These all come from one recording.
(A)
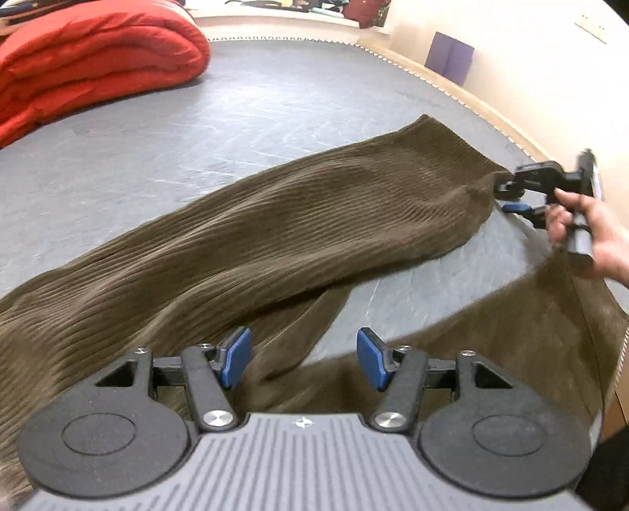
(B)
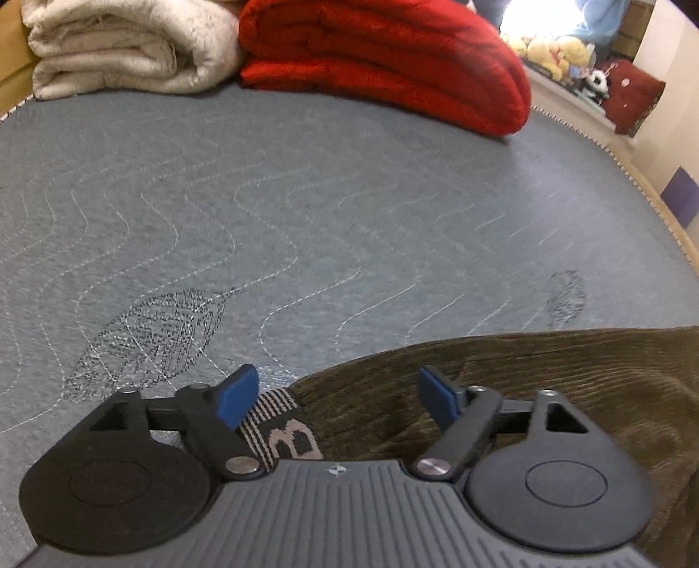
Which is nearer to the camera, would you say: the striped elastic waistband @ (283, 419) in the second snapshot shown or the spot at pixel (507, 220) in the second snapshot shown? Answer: The striped elastic waistband @ (283, 419) in the second snapshot shown
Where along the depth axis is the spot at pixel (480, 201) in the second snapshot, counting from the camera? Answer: About 0.407 m
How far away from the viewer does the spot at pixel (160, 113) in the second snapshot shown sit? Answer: About 0.406 m
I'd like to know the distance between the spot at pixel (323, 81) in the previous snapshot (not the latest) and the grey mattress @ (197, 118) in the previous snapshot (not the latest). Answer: About 0.400 m
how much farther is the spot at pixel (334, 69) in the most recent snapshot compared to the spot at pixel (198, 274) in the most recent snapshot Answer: About 0.238 m
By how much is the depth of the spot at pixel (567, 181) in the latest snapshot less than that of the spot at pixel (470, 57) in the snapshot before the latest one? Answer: 0.402 m
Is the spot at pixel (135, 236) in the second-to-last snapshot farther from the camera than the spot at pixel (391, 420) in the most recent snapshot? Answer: Yes
